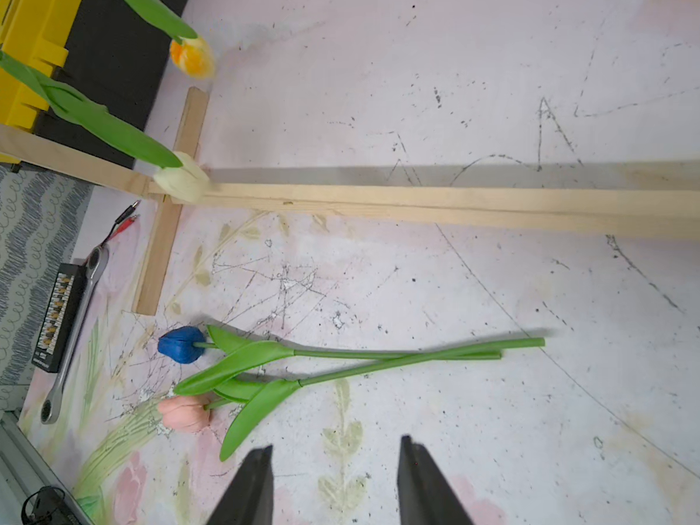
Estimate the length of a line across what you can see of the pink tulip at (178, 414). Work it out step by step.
True size: about 4.3 cm
Edge pixels: (161, 414), (210, 414)
Apparent size = 210 - 161 = 49 px
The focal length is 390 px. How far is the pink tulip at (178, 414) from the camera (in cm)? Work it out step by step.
Depth = focal length * true size / apparent size = 390 * 4.3 / 49 = 34.2 cm
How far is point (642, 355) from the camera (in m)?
0.207
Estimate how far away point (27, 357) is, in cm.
64.8
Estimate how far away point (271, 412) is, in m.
0.335
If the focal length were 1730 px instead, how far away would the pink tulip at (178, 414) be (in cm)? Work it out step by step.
Depth = focal length * true size / apparent size = 1730 * 4.3 / 49 = 151.8 cm
